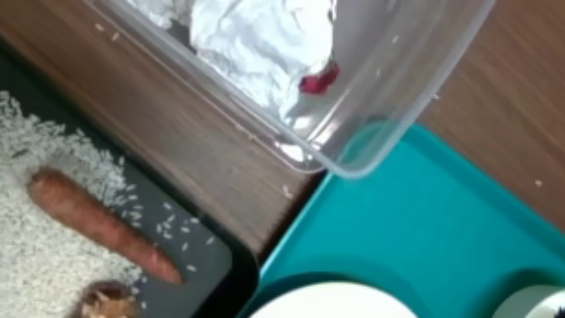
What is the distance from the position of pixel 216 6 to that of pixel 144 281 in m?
0.20

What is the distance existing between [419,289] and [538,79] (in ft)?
0.66

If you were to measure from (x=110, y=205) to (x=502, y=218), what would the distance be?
0.31m

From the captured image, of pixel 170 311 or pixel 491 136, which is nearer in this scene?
pixel 170 311

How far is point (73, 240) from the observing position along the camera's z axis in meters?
0.41

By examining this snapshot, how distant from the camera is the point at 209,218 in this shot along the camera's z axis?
43.6 cm

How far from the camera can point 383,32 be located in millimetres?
459

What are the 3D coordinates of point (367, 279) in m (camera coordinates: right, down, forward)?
(0.065, 0.092, 0.473)

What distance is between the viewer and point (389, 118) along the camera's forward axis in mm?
381

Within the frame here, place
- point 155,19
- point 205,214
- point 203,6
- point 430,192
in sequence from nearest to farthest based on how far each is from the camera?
point 203,6 → point 155,19 → point 205,214 → point 430,192

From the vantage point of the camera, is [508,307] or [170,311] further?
[508,307]

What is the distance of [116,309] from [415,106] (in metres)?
0.23

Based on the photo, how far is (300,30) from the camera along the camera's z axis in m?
0.39

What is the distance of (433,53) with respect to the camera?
394 millimetres

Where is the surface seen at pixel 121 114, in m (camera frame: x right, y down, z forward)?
(-0.111, -0.031, 0.413)

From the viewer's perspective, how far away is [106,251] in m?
0.41

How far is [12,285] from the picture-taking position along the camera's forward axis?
1.310 ft

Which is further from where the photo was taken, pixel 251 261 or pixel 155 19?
pixel 251 261

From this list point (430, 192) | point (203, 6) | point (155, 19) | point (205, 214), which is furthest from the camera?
point (430, 192)

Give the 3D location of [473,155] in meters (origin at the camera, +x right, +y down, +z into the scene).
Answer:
(0.153, -0.004, 0.493)

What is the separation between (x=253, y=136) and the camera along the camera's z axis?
44.1cm

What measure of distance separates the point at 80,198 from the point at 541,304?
34.4cm

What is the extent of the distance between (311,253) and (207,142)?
0.12 metres
